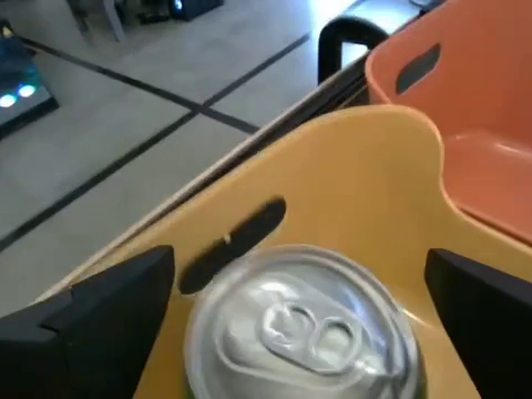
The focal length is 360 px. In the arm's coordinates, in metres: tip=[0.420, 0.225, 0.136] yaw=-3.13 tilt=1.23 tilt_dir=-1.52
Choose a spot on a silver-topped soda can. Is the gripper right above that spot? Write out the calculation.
Silver-topped soda can: at (264, 310)
Spot straight below the gripper: (302, 264)
Error right in the picture ≈ -0.011 m
Error up in the picture ≈ -0.018 m
Picture right, in the arm's axes = (cos(yaw), sin(yaw)) = (cos(-3.13), sin(-3.13)) = (-1.000, -0.012)
Picture up, in the arm's axes = (-sin(yaw), cos(yaw)) = (0.012, -1.000)
Move = error right × picture right + error up × picture up = -0.011 × (-1.000, -0.012) + (-0.018) × (0.012, -1.000) = (0.011, 0.018) m
New position = tip + move = (0.420, 0.225) + (0.011, 0.018) = (0.431, 0.243) m
Length of the move = √(0.011² + 0.018²) = 0.021 m
Lined up (within 0.02 m)? 0.021 ≥ 0.02, so no
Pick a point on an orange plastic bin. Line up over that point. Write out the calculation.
Orange plastic bin: at (503, 65)
Spot straight below the gripper: (302, 264)
Error right in the picture ≈ 0.169 m
Error up in the picture ≈ 0.209 m
Picture right, in the arm's axes = (cos(yaw), sin(yaw)) = (cos(-3.13), sin(-3.13)) = (-1.000, -0.012)
Picture up, in the arm's axes = (-sin(yaw), cos(yaw)) = (0.012, -1.000)
Move = error right × picture right + error up × picture up = 0.169 × (-1.000, -0.012) + 0.209 × (0.012, -1.000) = (-0.166, -0.211) m
New position = tip + move = (0.420, 0.225) + (-0.166, -0.211) = (0.254, 0.014) m
Length of the move = √((-0.166)² + (-0.211)²) = 0.268 m
Lined up before the move (within 0.02 m)? 0.268 ≥ 0.02, so no
